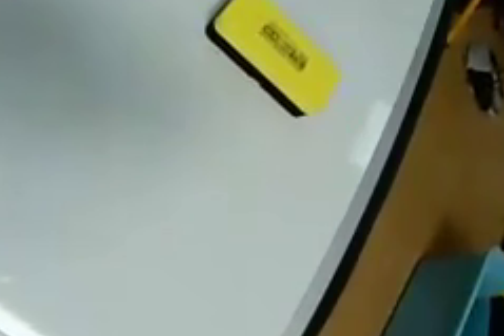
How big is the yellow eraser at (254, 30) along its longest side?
0.109 m
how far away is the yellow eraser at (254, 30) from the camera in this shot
0.337 m
